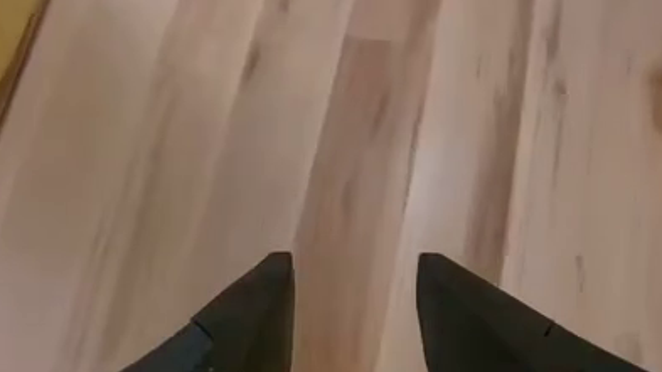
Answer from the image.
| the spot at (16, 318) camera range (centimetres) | 22.7 |
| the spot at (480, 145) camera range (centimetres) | 24.7 |
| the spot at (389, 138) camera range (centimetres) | 24.9 |
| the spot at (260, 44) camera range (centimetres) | 26.6 |
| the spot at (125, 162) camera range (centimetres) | 24.8 |
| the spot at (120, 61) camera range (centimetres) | 26.5 |
